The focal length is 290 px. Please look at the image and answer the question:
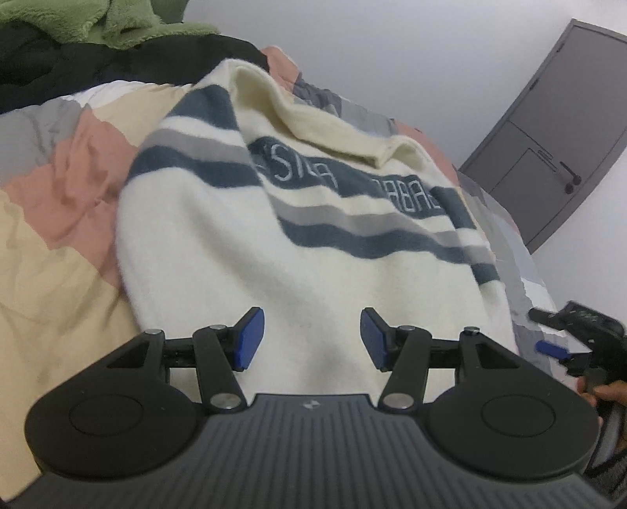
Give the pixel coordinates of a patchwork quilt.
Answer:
(58,195)

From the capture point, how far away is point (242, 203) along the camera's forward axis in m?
0.24

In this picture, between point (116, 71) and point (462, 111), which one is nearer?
point (116, 71)

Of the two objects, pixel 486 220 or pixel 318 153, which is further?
pixel 486 220

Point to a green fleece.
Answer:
(98,23)

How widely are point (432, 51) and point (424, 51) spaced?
48mm

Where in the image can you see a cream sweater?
(297, 250)

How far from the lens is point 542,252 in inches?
42.68

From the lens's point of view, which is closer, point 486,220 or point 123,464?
point 123,464

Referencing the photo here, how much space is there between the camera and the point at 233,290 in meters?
0.20

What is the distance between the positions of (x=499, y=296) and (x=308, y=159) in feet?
1.11

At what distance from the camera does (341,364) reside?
0.639ft

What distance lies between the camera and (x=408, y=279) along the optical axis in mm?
288

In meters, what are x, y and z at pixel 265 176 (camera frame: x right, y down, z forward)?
(-0.047, -0.075, 0.301)

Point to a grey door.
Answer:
[556,129]

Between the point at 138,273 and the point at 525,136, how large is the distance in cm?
195.5

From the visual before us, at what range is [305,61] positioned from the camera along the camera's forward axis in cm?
144.2

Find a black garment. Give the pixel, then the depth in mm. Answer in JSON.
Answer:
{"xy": [117, 58], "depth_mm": 319}

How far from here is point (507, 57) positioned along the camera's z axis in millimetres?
1222

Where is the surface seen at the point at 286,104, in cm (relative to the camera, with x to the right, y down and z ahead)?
(-3.5, -21.1, 39.8)

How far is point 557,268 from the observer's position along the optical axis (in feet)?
3.19

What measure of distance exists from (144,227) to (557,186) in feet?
5.40
